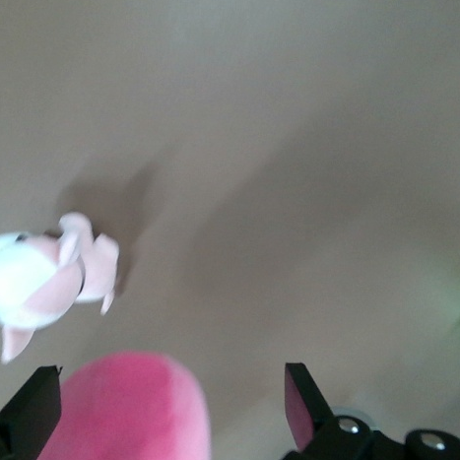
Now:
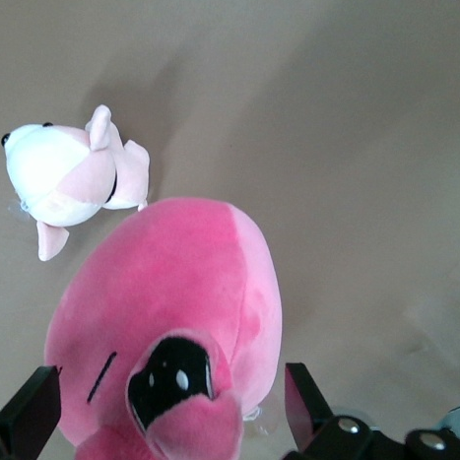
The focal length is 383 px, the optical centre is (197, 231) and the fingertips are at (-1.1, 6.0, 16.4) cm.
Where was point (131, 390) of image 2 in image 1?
out of view
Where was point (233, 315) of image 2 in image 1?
out of view
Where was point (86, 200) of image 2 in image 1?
[51, 311]
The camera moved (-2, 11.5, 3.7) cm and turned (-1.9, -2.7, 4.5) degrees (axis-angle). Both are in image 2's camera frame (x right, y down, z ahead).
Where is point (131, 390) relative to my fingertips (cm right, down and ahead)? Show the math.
Match in image 1: out of view, so can't triangulate
Depth ≈ 14.9 cm
Right of the camera = (x - centre x) · depth / focal length = (131 - 197) · 14.9 / 383 = -2.6 cm
Down from the camera = (y - centre y) · depth / focal length = (390 - 231) · 14.9 / 383 = 6.2 cm
From the fingertips = (right, down, depth) - fingertips = (-2.6, 6.2, 14.9) - (-1.1, 6.0, 16.4) = (-1.5, 0.2, -1.5) cm
Between the fingers? yes
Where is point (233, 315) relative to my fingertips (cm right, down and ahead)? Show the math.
Match in image 1: out of view, so can't triangulate
Depth ≈ 17.4 cm
Right of the camera = (x - centre x) · depth / focal length = (233 - 197) · 17.4 / 383 = 1.6 cm
Down from the camera = (y - centre y) · depth / focal length = (315 - 231) · 17.4 / 383 = 3.8 cm
From the fingertips = (right, down, depth) - fingertips = (1.6, 3.8, 17.4) - (-1.1, 6.0, 16.4) = (2.7, -2.2, 1.0) cm
Between the fingers? no
